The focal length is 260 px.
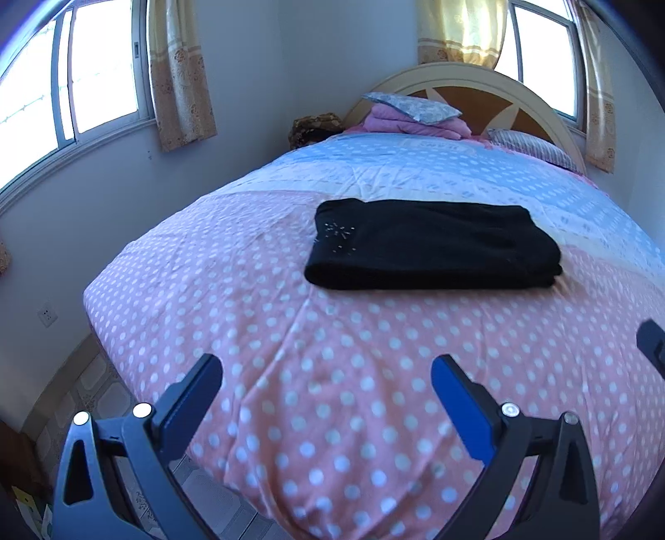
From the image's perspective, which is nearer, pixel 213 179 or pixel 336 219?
pixel 336 219

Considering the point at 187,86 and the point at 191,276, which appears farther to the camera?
the point at 187,86

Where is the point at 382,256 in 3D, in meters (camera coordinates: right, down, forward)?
(0.057, -0.027, 0.243)

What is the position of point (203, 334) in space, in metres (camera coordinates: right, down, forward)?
(-0.111, 0.046, 0.211)

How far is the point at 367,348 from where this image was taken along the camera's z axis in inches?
7.44

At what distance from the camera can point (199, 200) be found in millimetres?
557

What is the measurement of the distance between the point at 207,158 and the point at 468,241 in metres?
1.448

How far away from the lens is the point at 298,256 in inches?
11.45

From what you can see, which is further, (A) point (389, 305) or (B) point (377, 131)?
(B) point (377, 131)

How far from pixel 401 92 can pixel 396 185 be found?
1.451 m

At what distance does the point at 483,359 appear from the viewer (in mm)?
166

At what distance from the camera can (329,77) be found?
1439 millimetres

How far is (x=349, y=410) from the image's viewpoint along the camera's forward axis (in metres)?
0.153

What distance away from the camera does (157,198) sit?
1.051 m

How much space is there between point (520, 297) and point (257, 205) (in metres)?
0.422

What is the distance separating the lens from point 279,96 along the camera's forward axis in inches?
60.77

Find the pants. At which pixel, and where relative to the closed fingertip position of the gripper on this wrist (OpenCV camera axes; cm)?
(432, 247), offset (11.0, -7.1, 11.1)

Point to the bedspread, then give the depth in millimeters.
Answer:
(333,374), 175 millimeters

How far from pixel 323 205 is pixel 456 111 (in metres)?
1.288
